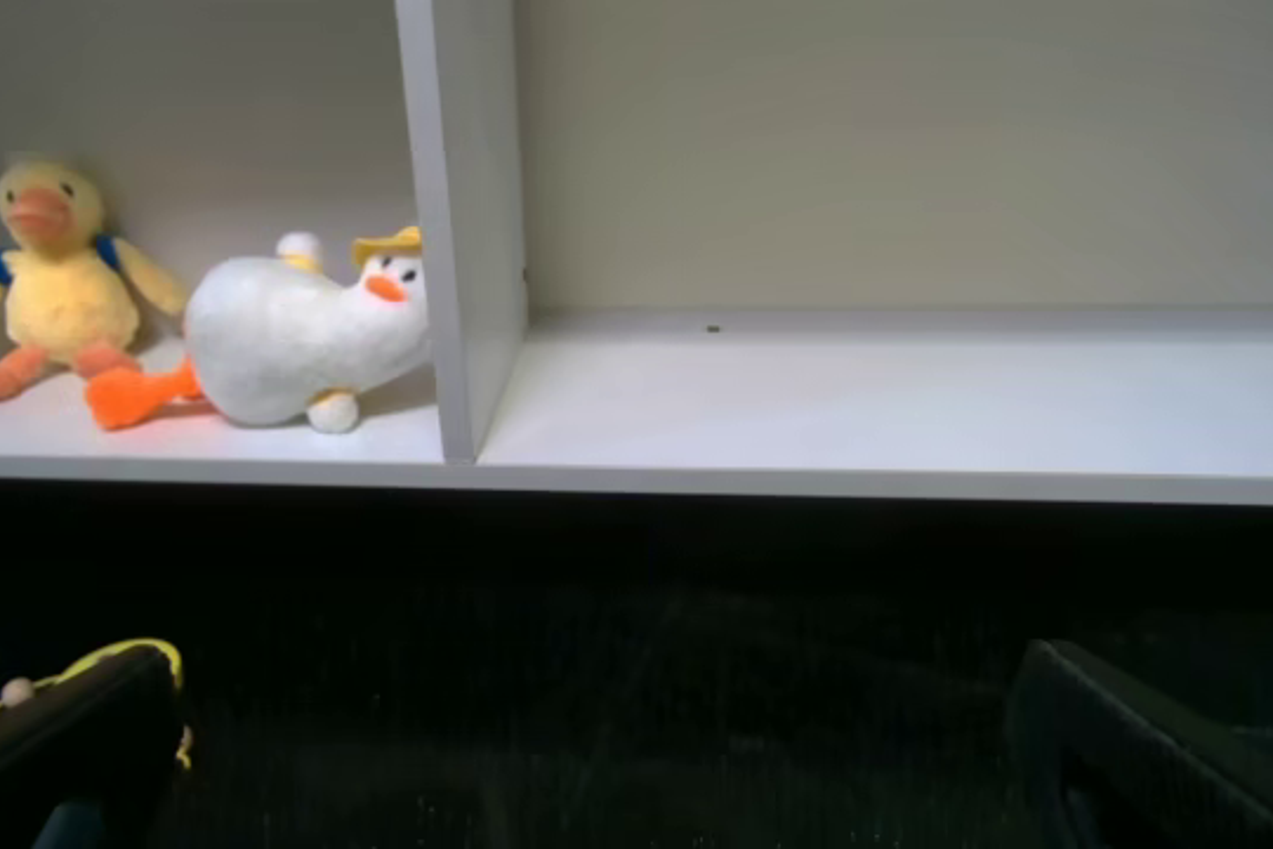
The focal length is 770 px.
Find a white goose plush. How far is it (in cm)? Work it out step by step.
Pixel: (300, 340)
Opposite edges: (250, 258), (260, 425)
Size in pixels = √((260 − 250)² + (425 − 258)²) = 167 px
Actual size ≈ 7.5 cm
Depth = focal length × actual size / size in pixels = 770 × 7.5 / 167 = 34.6 cm
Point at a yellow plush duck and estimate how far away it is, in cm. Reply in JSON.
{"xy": [55, 279], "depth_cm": 41.4}
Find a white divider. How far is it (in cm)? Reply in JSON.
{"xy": [484, 79], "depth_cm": 33.7}
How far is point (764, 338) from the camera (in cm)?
44.1
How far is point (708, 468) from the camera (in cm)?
31.3
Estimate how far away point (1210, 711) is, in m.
0.302
